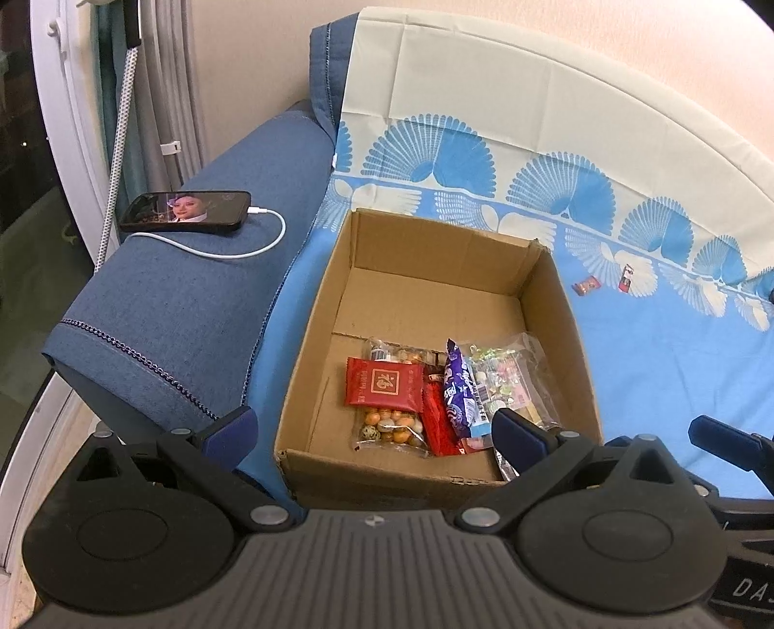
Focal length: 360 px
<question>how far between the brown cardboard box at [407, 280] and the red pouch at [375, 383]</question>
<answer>21.0 centimeters</answer>
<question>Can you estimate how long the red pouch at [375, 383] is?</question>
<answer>7.9 centimeters</answer>
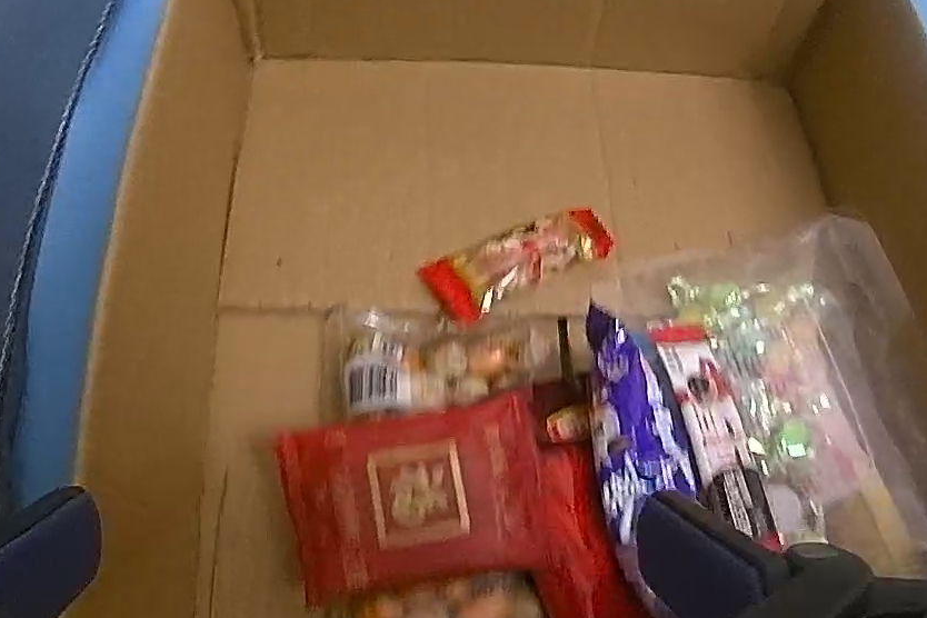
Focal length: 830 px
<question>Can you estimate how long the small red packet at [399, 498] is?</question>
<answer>7.9 centimeters</answer>
